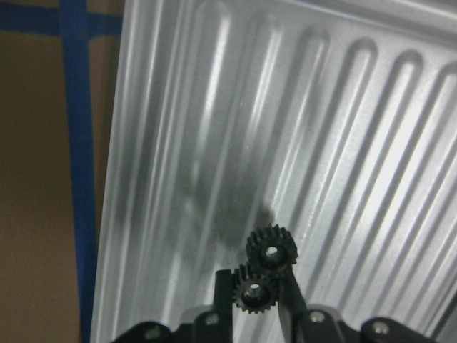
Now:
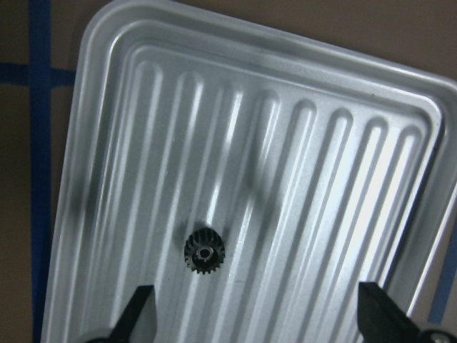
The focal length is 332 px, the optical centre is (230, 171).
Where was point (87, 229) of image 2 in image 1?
[137, 210]
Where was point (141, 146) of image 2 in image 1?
[200, 113]
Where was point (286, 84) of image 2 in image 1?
[388, 31]
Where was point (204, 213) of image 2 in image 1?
[272, 193]
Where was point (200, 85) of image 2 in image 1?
[277, 31]
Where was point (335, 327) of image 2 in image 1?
[409, 313]
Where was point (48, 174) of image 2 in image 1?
[90, 147]
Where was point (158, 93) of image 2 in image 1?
[223, 44]
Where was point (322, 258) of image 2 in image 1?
[405, 241]
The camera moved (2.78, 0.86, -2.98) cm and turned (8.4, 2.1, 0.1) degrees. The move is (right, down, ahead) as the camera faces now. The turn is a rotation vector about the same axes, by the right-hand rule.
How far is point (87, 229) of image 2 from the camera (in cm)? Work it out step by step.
In image 1: (137, 210)
Lens distortion: small
With the camera's turn undone = (137, 210) rotated by (-8.4, -2.1, -0.1) degrees = (121, 262)
Disparity in x = 121 - 87 = 34 px
Pixels from centre = 121 - 230 = -109 px
Depth = (focal length · move right - pixels from centre · move ahead) / disparity = (332 · 2.78 - (-109) · (-2.98)) / 34 = (922.96 - 324.82) / 34 = 598.14 / 34 = 17.6 cm
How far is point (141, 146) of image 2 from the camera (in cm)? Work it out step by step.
In image 1: (200, 113)
Lens distortion: small
With the camera's turn undone = (200, 113) rotated by (-8.4, -2.1, -0.1) degrees = (188, 162)
Disparity in x = 188 - 141 = 47 px
Pixels from centre = 188 - 230 = -42 px
Depth = (focal length · move right - pixels from centre · move ahead) / disparity = (332 · 2.78 - (-42) · (-2.98)) / 47 = (922.96 - 125.16) / 47 = 797.8 / 47 = 17.0 cm
